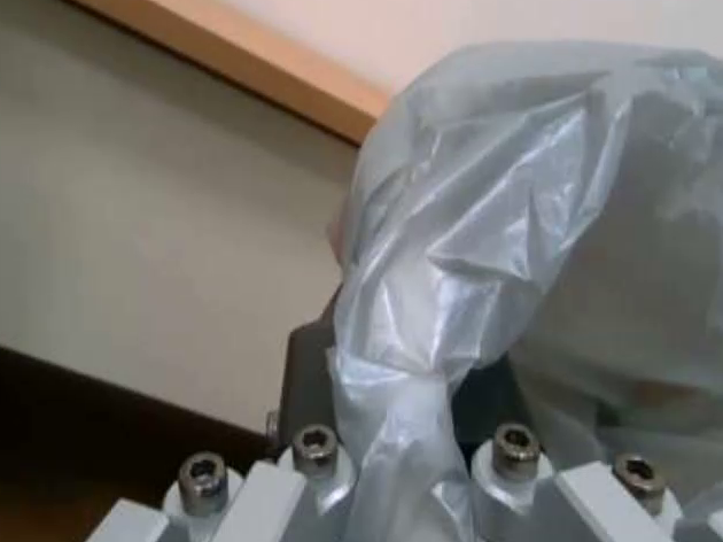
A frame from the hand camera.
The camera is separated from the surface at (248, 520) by 8.0 centimetres.
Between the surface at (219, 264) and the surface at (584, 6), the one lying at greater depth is the surface at (584, 6).
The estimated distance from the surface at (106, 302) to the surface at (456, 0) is 46.1 centimetres.
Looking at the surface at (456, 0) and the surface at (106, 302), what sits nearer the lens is the surface at (106, 302).
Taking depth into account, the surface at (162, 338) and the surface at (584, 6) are 55.5 centimetres apart.
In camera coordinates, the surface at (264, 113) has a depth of 28.6 centimetres.
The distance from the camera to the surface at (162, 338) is 30.7 centimetres.
